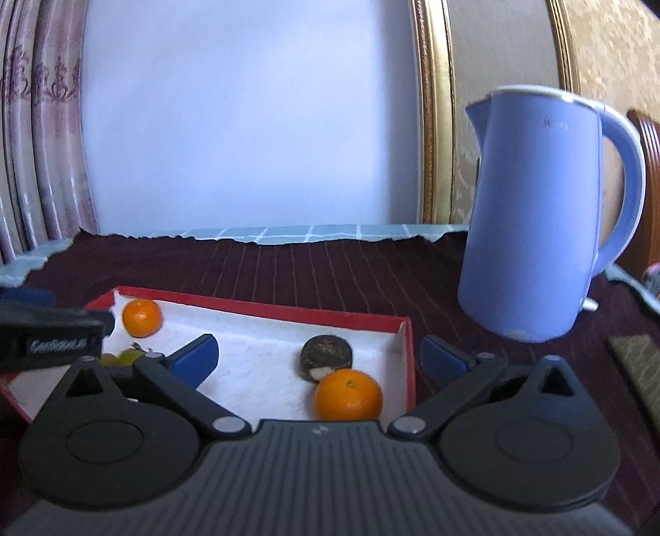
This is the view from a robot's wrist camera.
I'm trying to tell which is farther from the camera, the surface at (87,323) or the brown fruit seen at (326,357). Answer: I think the brown fruit seen at (326,357).
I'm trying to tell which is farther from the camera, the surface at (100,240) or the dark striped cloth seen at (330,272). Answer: I think the surface at (100,240).
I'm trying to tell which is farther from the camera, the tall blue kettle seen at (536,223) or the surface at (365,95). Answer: I think the surface at (365,95).
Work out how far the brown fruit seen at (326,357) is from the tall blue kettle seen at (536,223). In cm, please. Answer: 20.5 cm
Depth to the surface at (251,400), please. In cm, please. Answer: It's about 20.0 cm away.
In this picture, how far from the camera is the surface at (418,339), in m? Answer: I'd say 0.254 m.
